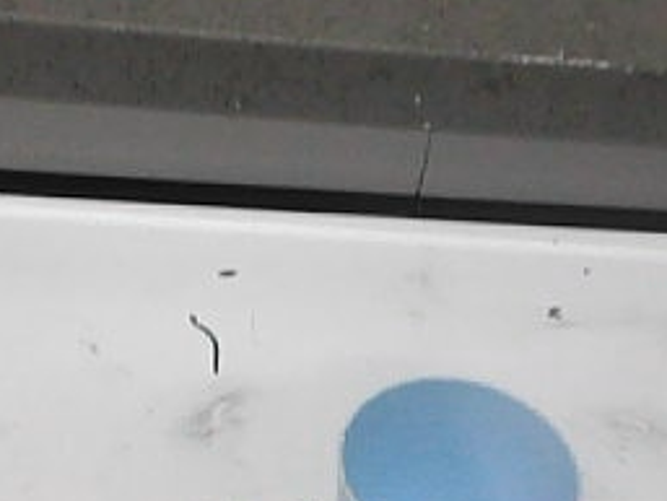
(1) what is distance of the spot at column 377, row 120 to the camera
(Unit: m)
Solution: 0.567
(2) Report the point-to-point distance between the spot at column 530, row 497 and the spot at column 24, row 307. (Unit: m)
Solution: 0.243
(3) What depth does the camera see the spot at column 266, row 299 at (m)?
Solution: 0.554
(4) am i right that the spot at column 530, row 497 is further from camera than the spot at column 663, row 253
(Y/N)
Solution: N.
